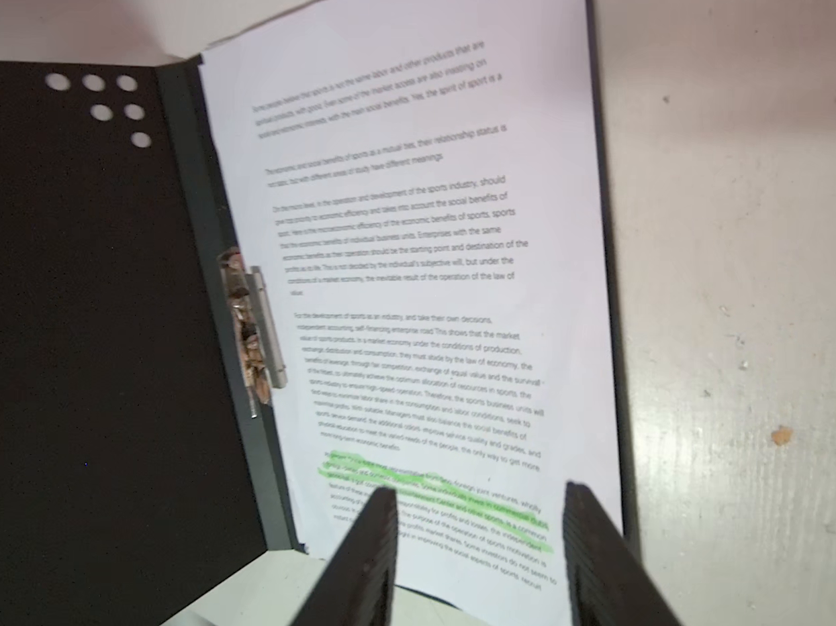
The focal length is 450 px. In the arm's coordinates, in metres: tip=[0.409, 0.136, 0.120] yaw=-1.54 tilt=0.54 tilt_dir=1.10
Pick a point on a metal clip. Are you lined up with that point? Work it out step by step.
Metal clip: at (258, 333)
Going straight down, the gripper lands at: (588, 336)
Gap right in the image: about -0.206 m
Gap up in the image: about -0.036 m
Image right, in the arm's axes = (cos(yaw), sin(yaw)) = (cos(-1.54), sin(-1.54)) = (0.031, -1.000)
Image up, in the arm's axes = (-sin(yaw), cos(yaw)) = (1.000, 0.031)
Move = gap right * image right + gap up * image up = -0.206 * (0.031, -1.000) + (-0.036) * (1.000, 0.031) = (-0.042, 0.205) m
New position = tip + move = (0.409, 0.136) + (-0.042, 0.205) = (0.367, 0.341) m
Distance to move = sqrt((-0.042)^2 + 0.205^2) = 0.209 m
Lined up (within 0.02 m)? 0.209 >= 0.02, so no
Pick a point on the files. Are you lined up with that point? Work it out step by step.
Files: at (411, 271)
Going straight down, the gripper lands at: (588, 336)
Gap right in the image: about -0.087 m
Gap up in the image: about 0.016 m
Image right, in the arm's axes = (cos(yaw), sin(yaw)) = (cos(-1.54), sin(-1.54)) = (0.031, -1.000)
Image up, in the arm's axes = (-sin(yaw), cos(yaw)) = (1.000, 0.031)
Move = gap right * image right + gap up * image up = -0.087 * (0.031, -1.000) + 0.016 * (1.000, 0.031) = (0.013, 0.087) m
New position = tip + move = (0.409, 0.136) + (0.013, 0.087) = (0.422, 0.223) m
Distance to move = sqrt(0.013^2 + 0.087^2) = 0.088 m
Lined up (within 0.02 m)? 0.088 >= 0.02, so no
